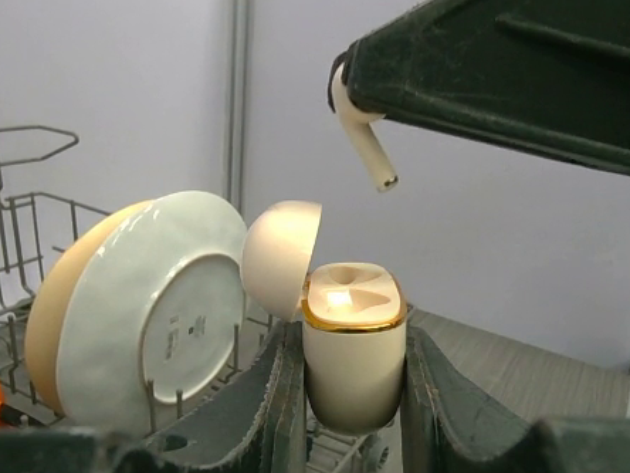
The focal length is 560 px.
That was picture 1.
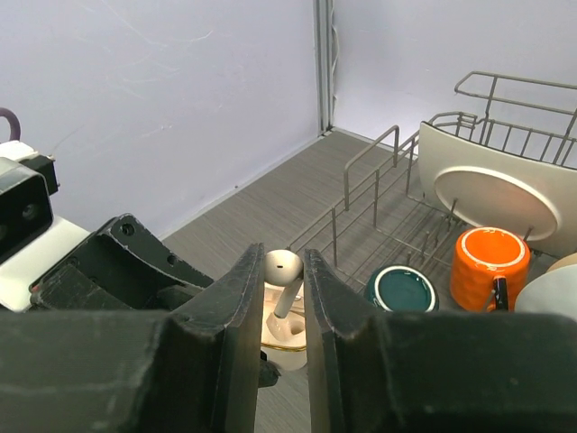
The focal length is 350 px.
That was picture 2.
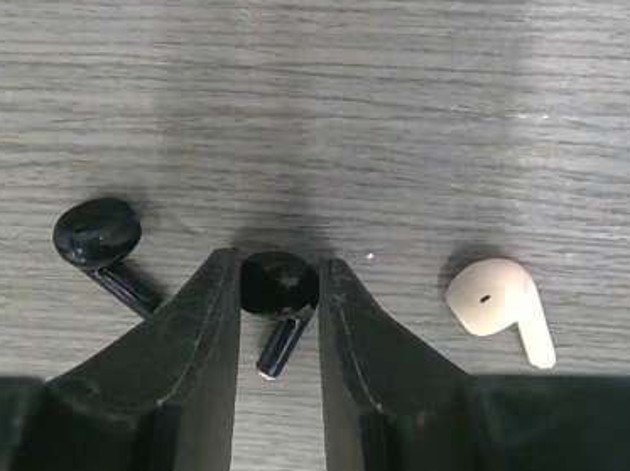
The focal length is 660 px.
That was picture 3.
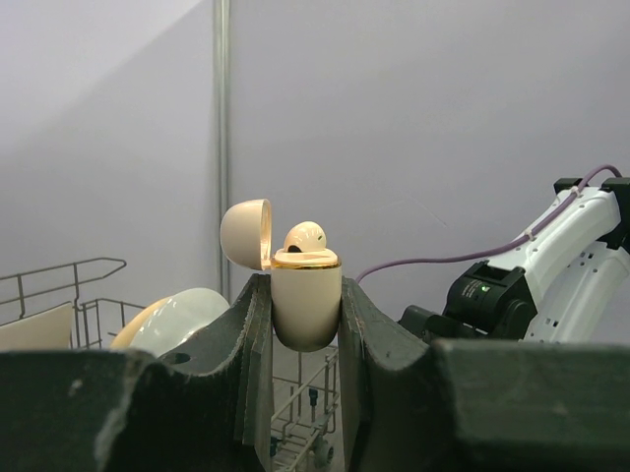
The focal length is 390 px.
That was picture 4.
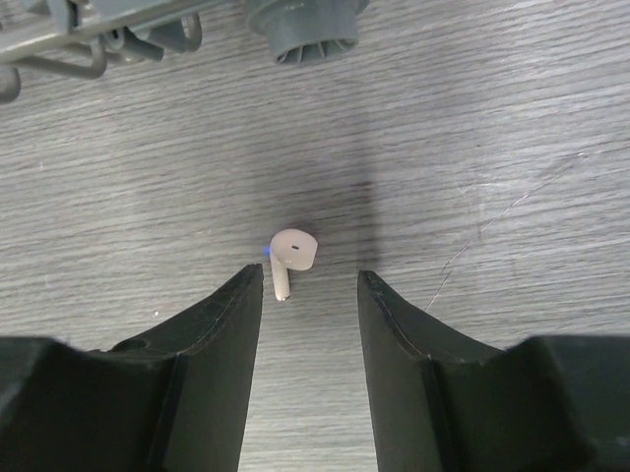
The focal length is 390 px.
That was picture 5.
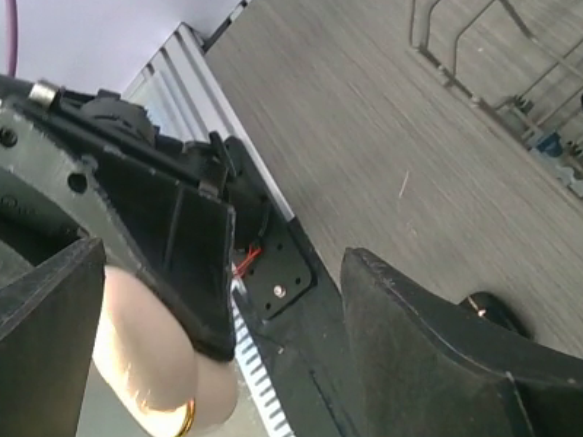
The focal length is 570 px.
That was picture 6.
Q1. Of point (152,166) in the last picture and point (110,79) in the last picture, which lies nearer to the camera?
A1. point (152,166) in the last picture

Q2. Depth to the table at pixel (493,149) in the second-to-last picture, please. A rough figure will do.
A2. 137mm

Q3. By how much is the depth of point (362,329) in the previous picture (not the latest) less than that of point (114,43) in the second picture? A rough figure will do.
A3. 401mm

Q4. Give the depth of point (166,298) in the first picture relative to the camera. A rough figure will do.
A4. 416mm

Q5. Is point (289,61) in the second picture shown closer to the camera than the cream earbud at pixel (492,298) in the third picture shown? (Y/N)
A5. N

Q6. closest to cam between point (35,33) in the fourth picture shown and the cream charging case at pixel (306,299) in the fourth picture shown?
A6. the cream charging case at pixel (306,299) in the fourth picture shown

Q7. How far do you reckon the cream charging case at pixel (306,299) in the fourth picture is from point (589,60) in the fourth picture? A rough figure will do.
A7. 815mm

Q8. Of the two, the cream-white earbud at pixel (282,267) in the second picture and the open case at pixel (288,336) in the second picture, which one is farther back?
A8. the open case

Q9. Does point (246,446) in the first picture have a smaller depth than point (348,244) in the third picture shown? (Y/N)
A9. Y

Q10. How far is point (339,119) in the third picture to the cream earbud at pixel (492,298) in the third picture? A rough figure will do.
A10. 50mm

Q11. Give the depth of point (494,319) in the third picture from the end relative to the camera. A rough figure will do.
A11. 387mm

